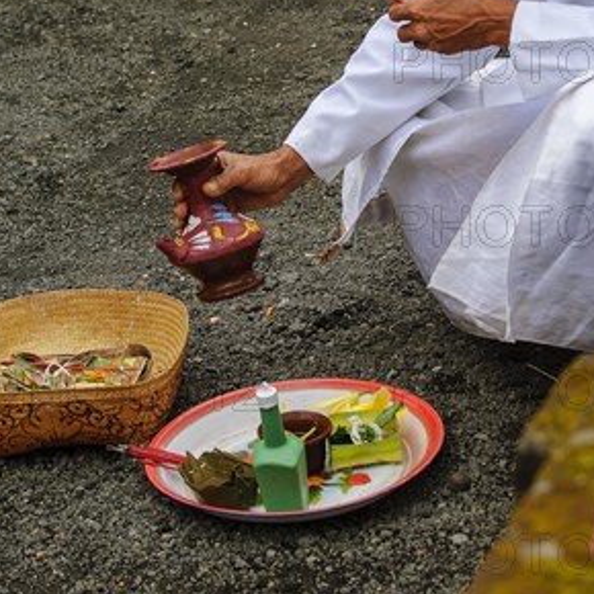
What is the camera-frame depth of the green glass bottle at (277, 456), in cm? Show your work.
Edge pixels: (273, 386), (283, 513)
True size across the line of sight ≈ 24.1 cm
Size in the image = √((283 − 273)² + (513 − 386)²) = 127 px
Focal length ≈ 2020 px
Depth = focal length × true size ÷ size in the image = 2020 × 24.1 ÷ 127 = 383.3 cm
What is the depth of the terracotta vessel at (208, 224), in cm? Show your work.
Edge pixels: (171, 152), (235, 296)
True size across the line of sight ≈ 31.5 cm
Size in the image = √((235 − 171)² + (296 − 152)²) = 158 px
Depth = focal length × true size ÷ size in the image = 2020 × 31.5 ÷ 158 = 402.7 cm
